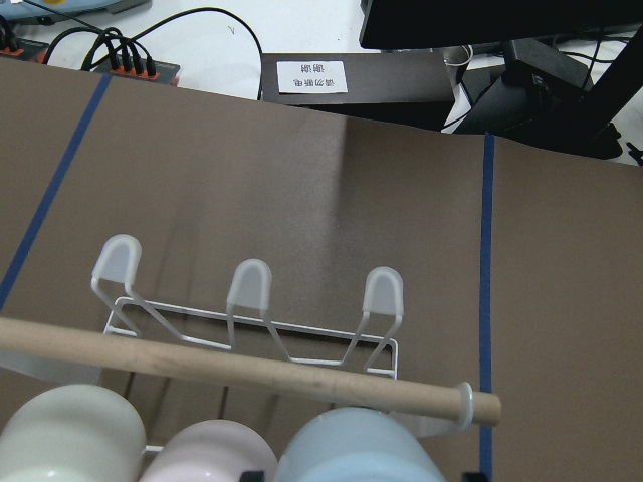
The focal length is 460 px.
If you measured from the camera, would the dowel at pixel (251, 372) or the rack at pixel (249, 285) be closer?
the dowel

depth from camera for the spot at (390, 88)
approximately 55.2cm

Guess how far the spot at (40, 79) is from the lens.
approximately 47.0cm

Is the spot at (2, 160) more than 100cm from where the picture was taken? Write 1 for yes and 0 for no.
0

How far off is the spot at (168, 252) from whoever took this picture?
approximately 40.4cm

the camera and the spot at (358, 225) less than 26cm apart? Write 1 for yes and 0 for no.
0

